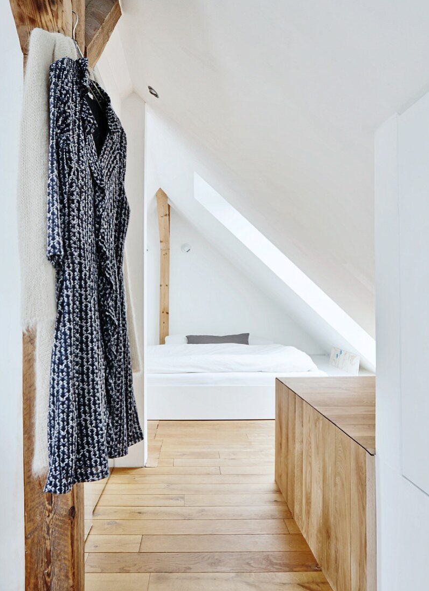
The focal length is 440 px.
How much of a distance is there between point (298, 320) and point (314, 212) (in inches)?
148

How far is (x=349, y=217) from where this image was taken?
5.11 feet

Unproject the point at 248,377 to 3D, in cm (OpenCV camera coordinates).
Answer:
(29, 71, 377)

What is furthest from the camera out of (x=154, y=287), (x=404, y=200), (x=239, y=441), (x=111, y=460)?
(x=154, y=287)

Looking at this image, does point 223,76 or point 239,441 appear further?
point 239,441

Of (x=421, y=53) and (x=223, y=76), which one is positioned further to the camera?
(x=223, y=76)

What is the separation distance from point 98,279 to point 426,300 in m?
0.75

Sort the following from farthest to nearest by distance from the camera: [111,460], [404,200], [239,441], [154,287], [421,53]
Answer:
[154,287]
[239,441]
[111,460]
[404,200]
[421,53]

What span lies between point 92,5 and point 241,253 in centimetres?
292

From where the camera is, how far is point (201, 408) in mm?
3715

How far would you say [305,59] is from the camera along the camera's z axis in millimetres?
1092

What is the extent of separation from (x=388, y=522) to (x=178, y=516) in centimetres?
129

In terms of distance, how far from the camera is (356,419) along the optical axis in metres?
1.56

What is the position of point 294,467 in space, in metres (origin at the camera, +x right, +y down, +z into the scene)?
(0.37, 0.80, 2.05)

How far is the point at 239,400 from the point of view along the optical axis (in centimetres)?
372

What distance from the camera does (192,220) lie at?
5402 mm

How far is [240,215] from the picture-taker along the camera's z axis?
424cm

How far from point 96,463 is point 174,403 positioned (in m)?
2.82

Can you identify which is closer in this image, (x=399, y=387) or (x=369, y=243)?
(x=399, y=387)

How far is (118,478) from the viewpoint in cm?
260

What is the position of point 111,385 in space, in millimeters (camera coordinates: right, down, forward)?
(-256, 223, 1088)

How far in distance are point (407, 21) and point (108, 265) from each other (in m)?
0.79

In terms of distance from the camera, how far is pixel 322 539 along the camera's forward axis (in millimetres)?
1604
